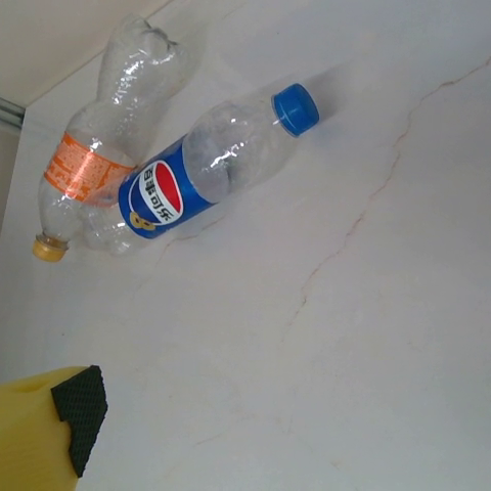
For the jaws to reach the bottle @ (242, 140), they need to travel 4cm to the left, 1cm up and 22cm forward.
